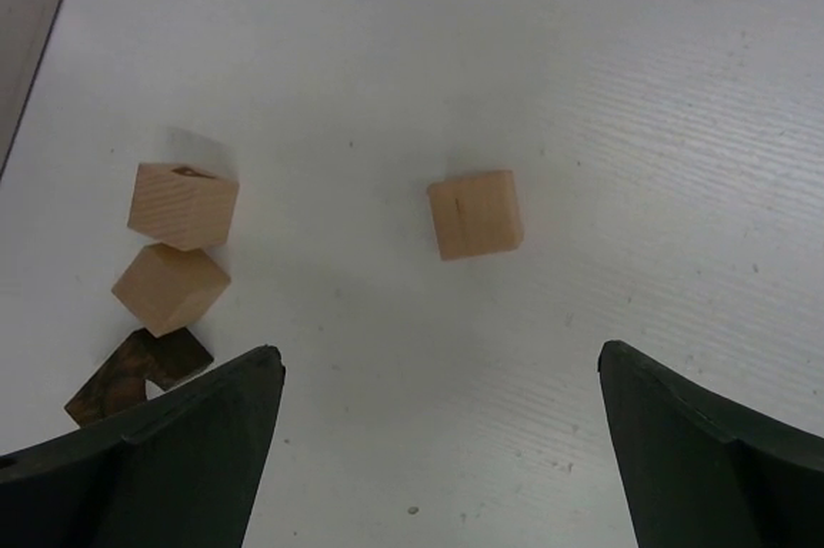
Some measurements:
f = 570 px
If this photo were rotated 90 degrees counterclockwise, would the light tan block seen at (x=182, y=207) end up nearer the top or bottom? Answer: bottom
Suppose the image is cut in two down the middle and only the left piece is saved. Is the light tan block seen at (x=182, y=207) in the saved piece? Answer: yes
